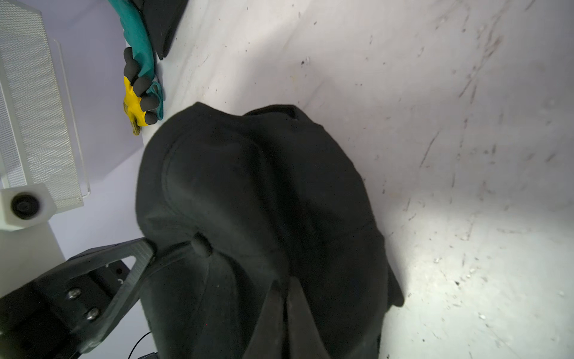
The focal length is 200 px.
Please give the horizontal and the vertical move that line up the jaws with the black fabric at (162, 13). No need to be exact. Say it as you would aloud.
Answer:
one hundred eighty-four millimetres left, then one hundred fifty-seven millimetres up
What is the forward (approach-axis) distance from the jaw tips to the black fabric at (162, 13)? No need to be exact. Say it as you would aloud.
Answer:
three hundred four millimetres
